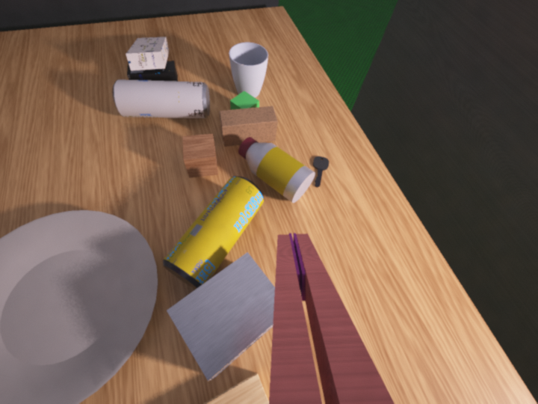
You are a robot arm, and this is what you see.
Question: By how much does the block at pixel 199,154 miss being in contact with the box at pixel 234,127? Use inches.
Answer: About 0.7 inches

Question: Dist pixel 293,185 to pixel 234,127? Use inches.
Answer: About 5.0 inches

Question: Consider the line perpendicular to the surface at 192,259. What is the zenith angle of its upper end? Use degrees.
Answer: About 15 deg

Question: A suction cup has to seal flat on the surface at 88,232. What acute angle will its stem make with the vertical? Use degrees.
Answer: About 24 deg

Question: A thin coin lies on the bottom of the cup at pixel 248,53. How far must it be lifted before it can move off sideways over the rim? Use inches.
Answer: About 2.5 inches

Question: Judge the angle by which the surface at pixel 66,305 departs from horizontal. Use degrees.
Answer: About 0 deg

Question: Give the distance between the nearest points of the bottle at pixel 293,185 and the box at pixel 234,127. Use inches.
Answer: About 0.6 inches

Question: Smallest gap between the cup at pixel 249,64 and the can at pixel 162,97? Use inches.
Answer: About 1.8 inches

